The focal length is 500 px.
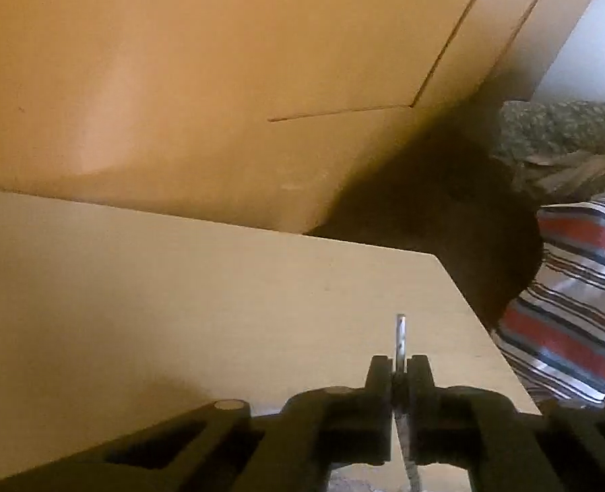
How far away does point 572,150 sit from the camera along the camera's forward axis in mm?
955

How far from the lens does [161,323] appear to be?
0.365m

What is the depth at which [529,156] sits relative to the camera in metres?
1.023

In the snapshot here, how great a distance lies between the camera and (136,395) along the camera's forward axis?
12.14 inches

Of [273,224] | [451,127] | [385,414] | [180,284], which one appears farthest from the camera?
[451,127]

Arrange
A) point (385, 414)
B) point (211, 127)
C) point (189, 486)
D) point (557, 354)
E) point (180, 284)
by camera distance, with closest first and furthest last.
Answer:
point (189, 486) < point (385, 414) < point (180, 284) < point (211, 127) < point (557, 354)

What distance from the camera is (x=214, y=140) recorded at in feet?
1.739

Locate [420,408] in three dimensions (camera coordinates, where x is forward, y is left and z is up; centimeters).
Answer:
(9.8, -2.4, -3.4)

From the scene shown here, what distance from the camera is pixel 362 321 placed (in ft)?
1.496

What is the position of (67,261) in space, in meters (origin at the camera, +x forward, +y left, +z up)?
(0.370, 0.188, -0.012)

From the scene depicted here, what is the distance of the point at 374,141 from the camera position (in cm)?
86.2

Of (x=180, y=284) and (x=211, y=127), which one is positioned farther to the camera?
(x=211, y=127)

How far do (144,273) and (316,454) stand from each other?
1.124ft

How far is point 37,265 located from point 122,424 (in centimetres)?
14.8

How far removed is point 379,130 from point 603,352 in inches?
20.06

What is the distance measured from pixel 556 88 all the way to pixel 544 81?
2.07 inches

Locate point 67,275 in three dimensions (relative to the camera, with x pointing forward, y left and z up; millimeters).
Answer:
(360, 184, -22)

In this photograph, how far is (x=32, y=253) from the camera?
360 millimetres

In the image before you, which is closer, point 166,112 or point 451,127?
point 166,112

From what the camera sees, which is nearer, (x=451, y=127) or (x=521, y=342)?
(x=521, y=342)

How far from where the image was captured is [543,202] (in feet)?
3.326

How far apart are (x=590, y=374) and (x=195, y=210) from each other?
54.5cm

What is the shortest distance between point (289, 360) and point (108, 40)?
296 mm
